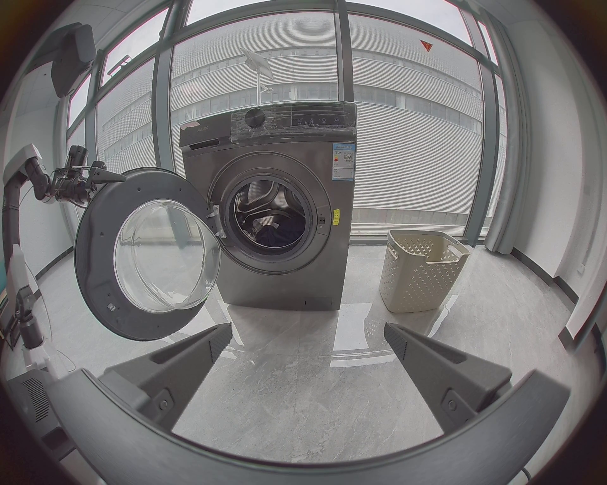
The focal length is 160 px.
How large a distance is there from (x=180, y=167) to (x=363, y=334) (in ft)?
5.880

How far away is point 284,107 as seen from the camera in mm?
386

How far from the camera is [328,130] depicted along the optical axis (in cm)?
40.6

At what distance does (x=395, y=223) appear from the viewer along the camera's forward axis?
4.370ft

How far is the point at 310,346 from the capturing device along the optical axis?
59.6cm

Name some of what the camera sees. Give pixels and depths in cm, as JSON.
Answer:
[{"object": "basket", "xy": [421, 271], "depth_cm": 58.1}]

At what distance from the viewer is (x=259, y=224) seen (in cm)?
61.3

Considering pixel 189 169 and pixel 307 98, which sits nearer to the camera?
pixel 189 169

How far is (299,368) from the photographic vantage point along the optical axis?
0.513 m

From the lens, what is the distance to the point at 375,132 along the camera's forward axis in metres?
0.982

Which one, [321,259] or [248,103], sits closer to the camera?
[321,259]

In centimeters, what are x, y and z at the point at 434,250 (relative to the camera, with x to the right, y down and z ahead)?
(73.8, 4.9, 77.8)

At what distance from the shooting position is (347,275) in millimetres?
1004

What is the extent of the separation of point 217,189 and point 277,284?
1.457ft

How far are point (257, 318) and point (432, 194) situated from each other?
1.618 m

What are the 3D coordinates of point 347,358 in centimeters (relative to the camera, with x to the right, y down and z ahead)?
(16.7, 45.3, 53.9)

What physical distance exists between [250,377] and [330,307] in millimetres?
451

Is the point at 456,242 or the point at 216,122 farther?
the point at 456,242
